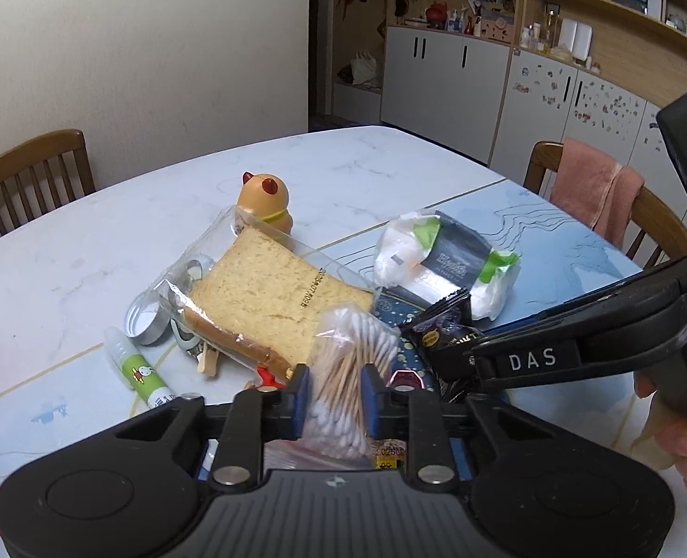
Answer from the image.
the point at (x=516, y=285) z distance from camera = 29.3cm
estimated 3D distance, the point at (x=125, y=188) to the point at (x=571, y=252) = 57.7cm
camera depth of the point at (x=412, y=114) = 226.3cm
depth to the point at (x=357, y=31) = 237.4cm
the point at (x=125, y=188) rearward offset from the point at (x=83, y=339) = 18.6cm
